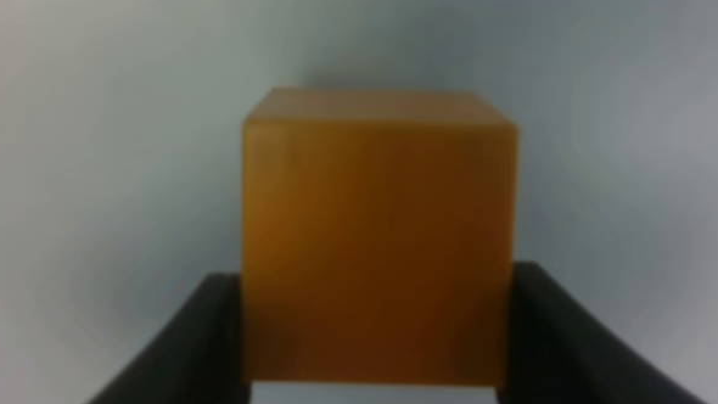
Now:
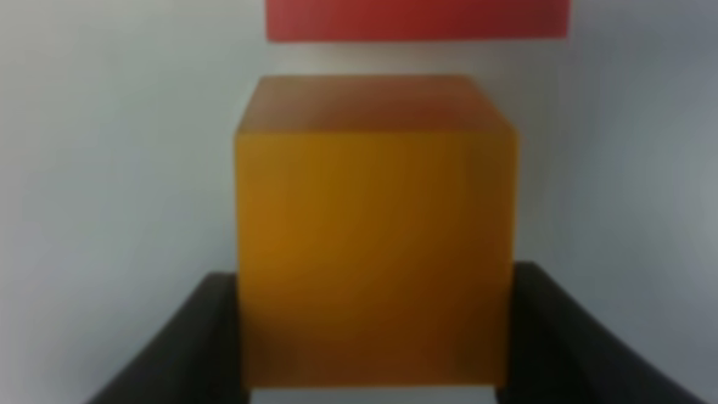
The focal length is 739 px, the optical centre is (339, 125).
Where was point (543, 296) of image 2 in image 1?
on the gripper
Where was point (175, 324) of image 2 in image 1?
on the gripper
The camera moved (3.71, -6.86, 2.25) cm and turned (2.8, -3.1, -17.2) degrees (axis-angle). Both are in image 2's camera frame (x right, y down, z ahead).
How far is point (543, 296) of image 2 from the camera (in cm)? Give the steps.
Same point in image 1: it moves with the camera, so can't triangulate
Depth ~ 11.0 cm
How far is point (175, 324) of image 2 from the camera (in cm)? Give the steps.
Same point in image 1: it moves with the camera, so can't triangulate
Depth ~ 10.7 cm
